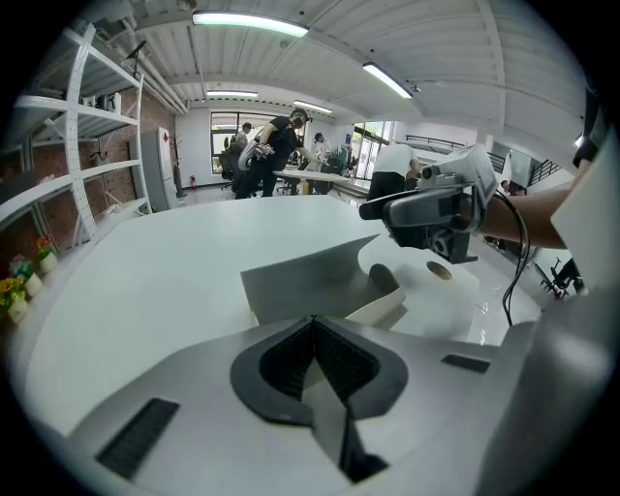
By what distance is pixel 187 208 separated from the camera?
366 millimetres

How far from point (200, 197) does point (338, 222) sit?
4448mm

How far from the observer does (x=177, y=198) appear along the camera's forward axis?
3153mm

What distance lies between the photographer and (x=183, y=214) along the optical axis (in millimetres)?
332

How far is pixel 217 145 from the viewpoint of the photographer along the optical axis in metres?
3.951

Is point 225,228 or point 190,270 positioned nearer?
point 190,270

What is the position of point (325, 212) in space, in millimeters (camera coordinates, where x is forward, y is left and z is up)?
(434, -41, 103)

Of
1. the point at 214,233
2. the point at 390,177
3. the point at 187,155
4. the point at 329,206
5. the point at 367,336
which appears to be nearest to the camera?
the point at 367,336

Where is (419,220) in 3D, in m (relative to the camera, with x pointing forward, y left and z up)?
(0.128, -0.111, 0.027)

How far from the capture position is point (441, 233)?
168 millimetres

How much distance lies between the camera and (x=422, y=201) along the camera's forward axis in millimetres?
125

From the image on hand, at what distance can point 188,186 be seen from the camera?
12.859ft

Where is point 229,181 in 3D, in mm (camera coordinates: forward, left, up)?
(4564, 2927, 2323)

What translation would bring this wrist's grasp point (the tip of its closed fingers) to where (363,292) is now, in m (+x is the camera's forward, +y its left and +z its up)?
(0.076, -0.063, -0.008)

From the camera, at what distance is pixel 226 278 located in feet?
0.582

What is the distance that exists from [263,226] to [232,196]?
388.6 centimetres

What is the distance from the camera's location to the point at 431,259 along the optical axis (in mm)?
264

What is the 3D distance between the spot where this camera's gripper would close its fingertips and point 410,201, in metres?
0.137

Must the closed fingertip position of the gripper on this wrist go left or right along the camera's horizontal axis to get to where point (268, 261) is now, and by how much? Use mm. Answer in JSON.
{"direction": "left", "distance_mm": 74}

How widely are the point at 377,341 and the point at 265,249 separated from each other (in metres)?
0.215

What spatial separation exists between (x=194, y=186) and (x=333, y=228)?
580.0cm

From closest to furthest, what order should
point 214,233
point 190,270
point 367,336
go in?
point 367,336
point 190,270
point 214,233

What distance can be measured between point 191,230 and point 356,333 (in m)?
0.362

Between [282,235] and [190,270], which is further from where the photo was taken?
[282,235]

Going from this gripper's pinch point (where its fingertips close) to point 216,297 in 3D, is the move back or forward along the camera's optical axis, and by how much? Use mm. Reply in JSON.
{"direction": "forward", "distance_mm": 40}

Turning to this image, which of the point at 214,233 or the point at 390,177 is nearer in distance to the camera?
the point at 214,233

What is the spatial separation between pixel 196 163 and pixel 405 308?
6103 mm
